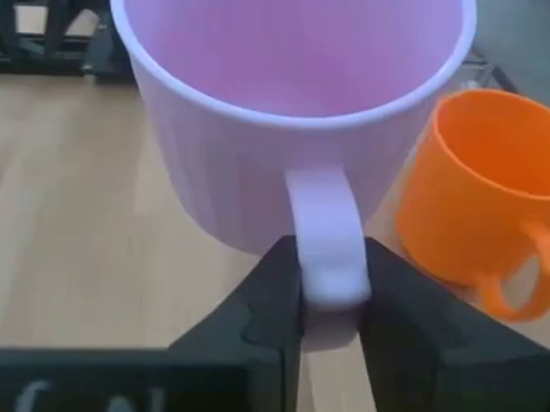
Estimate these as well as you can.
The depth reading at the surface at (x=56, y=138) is 549 mm.
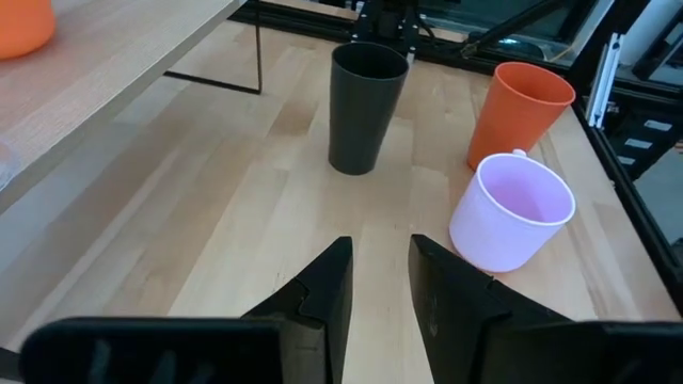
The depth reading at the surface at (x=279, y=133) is 449 mm.
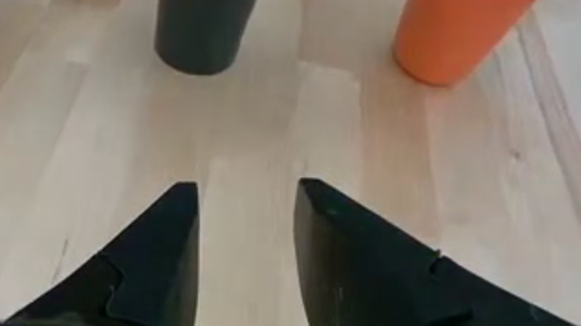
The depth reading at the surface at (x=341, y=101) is 431 mm.
